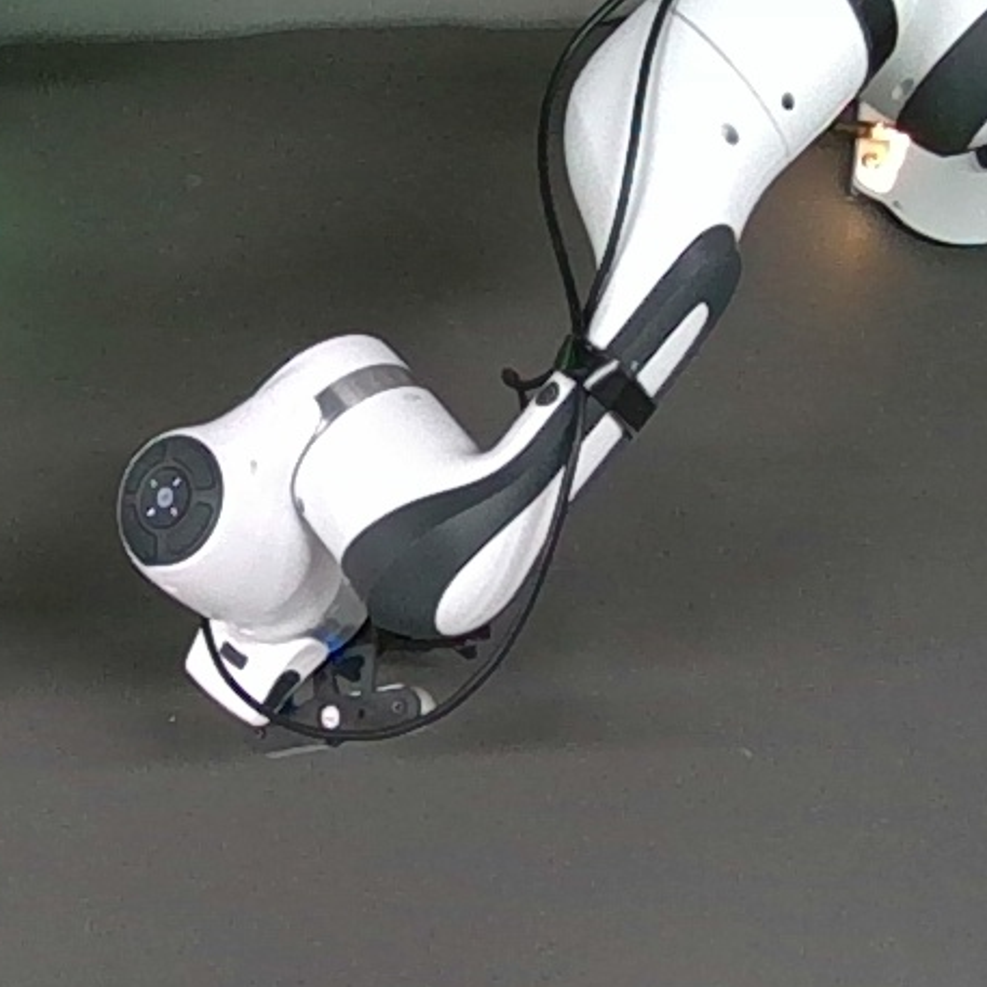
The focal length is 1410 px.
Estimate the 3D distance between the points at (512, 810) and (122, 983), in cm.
31.9
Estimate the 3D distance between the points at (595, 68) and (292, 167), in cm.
62.7
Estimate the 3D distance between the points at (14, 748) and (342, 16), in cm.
75.8
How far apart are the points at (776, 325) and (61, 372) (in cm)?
61.6
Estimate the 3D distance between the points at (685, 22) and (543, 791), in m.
0.57
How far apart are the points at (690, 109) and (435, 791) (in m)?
0.56
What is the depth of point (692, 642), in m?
1.11
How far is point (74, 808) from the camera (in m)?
1.08
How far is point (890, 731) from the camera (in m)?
1.07
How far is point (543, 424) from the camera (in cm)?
68.4
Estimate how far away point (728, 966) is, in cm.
101.9
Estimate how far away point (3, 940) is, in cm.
105.1
